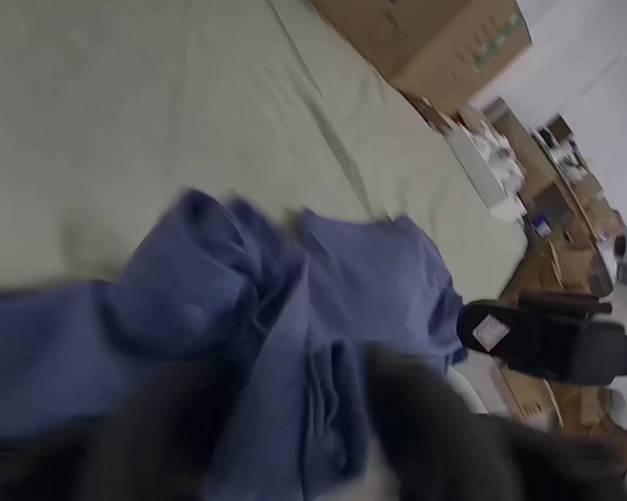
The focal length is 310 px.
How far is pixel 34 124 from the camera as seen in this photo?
153 mm

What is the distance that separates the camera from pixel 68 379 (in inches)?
4.00

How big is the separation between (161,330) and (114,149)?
0.153 m

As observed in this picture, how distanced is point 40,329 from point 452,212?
56.8 centimetres

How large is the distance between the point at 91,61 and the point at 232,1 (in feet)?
1.312

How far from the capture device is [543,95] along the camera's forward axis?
200.0 cm

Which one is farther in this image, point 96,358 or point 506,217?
point 506,217

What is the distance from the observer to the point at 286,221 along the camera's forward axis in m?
0.264

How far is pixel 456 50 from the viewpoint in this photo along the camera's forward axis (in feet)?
2.400

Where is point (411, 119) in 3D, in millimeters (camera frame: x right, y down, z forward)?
(235, -302, 657)

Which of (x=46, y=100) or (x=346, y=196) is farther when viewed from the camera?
(x=346, y=196)

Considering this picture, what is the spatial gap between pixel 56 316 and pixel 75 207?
8.4cm

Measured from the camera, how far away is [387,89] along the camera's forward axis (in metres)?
0.685

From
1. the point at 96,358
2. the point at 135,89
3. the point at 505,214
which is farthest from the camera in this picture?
the point at 505,214

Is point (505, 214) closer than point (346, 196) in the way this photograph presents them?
No

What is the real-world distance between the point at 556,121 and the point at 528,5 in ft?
4.118

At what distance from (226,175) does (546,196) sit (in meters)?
2.816

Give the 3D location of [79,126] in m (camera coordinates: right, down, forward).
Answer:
(-0.182, -0.092, 0.178)

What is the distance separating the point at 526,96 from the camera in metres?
2.086

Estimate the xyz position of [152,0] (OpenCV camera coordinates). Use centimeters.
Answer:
(-23.9, -37.3, 31.2)

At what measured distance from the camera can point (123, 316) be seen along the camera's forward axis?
0.411 ft

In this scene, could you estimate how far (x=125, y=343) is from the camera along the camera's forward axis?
12.5 cm

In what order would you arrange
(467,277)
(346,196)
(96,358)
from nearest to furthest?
(96,358) < (346,196) < (467,277)
